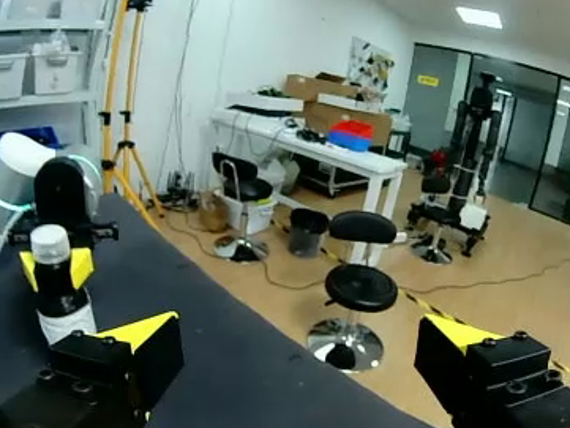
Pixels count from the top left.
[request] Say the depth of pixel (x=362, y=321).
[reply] 164.4 cm
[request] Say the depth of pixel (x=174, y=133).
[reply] 254.3 cm
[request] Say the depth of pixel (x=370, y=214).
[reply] 144.3 cm
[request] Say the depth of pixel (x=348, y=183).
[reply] 335.9 cm
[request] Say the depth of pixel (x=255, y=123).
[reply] 224.2 cm
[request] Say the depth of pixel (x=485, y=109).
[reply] 226.8 cm
